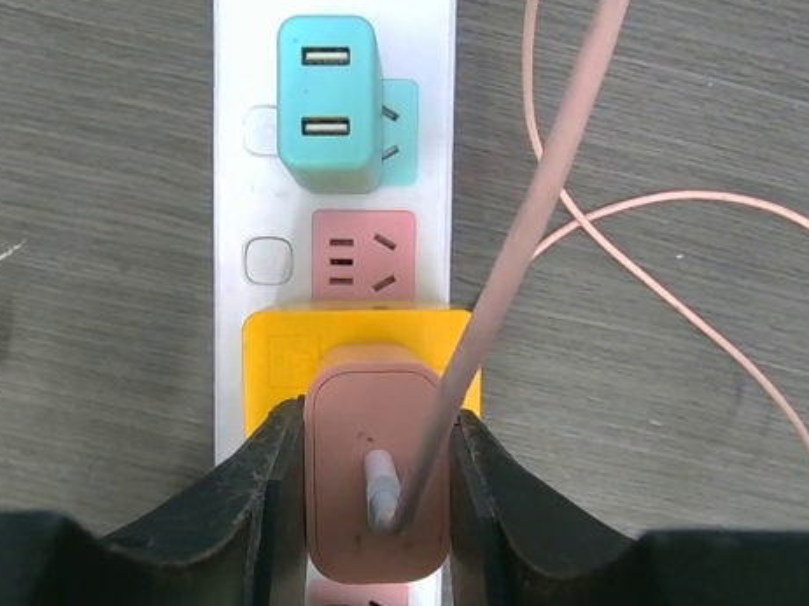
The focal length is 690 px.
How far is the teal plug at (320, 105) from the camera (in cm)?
17.8
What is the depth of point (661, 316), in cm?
26.0
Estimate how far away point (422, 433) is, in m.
0.121
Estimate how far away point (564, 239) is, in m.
0.256
